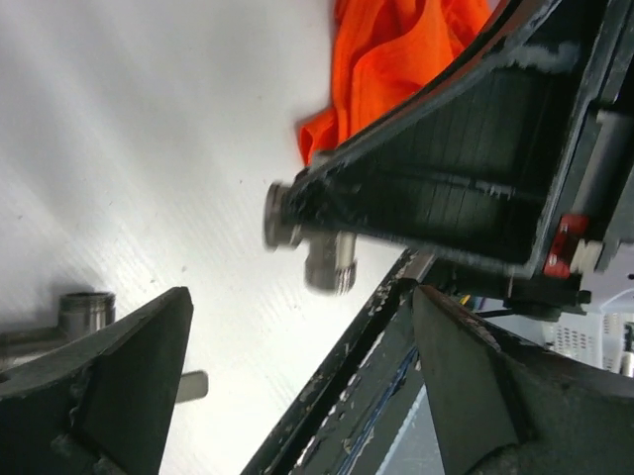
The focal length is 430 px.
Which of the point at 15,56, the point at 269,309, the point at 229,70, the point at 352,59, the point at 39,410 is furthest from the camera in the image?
the point at 352,59

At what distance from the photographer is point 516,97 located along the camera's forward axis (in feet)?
0.40

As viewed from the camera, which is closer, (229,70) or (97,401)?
(97,401)

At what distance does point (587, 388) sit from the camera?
61mm

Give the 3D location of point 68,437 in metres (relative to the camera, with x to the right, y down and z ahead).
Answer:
(-0.045, 0.036, 0.075)

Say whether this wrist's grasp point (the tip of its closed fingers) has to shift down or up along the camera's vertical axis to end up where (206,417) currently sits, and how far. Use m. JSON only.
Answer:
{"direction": "down", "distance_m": 0.099}

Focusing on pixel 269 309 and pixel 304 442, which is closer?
pixel 269 309

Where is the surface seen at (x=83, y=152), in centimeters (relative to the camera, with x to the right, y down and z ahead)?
(-11.8, -4.3, 21.1)

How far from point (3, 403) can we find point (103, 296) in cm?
15.4

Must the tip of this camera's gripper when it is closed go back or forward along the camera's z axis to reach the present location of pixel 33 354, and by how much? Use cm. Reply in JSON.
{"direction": "forward", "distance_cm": 3.4}

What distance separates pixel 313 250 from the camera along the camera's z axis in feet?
0.51

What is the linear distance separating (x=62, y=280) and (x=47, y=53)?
0.355ft

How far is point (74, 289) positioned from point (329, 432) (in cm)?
25.5

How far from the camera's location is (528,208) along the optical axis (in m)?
0.13

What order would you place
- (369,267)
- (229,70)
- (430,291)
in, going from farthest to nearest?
(369,267) > (229,70) > (430,291)

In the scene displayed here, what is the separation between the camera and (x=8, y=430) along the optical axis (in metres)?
0.06

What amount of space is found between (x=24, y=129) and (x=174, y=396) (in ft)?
0.48

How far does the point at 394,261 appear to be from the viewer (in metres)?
0.45

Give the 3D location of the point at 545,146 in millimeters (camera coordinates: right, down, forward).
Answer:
(64, -26, 122)

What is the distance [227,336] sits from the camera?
0.941 feet

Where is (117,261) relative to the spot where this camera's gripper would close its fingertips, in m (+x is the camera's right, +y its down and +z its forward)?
(-0.102, -0.006, 0.078)

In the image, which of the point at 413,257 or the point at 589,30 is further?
the point at 413,257

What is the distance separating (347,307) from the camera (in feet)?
1.27

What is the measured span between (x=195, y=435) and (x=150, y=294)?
0.10m

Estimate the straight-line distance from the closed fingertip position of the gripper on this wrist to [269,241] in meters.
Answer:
0.02

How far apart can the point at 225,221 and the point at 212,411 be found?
12.7 centimetres

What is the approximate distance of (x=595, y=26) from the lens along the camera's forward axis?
0.346 feet
